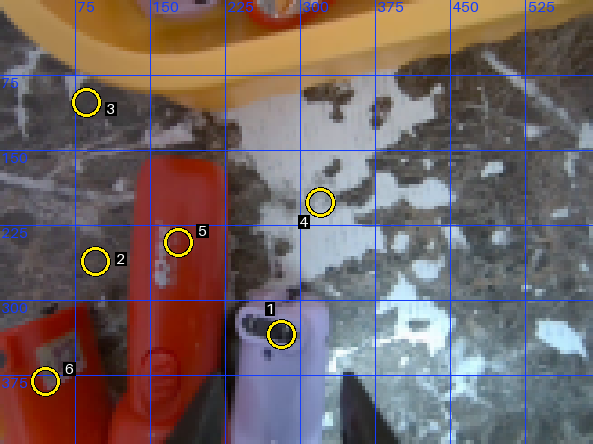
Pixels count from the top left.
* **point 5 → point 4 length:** 6.7 centimeters
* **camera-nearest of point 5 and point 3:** point 5
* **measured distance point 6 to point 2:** 4.9 centimeters
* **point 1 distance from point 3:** 13.1 centimeters
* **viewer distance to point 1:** 11.0 centimeters
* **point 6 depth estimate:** 11.0 centimeters
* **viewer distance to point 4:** 14.5 centimeters
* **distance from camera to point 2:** 14.1 centimeters
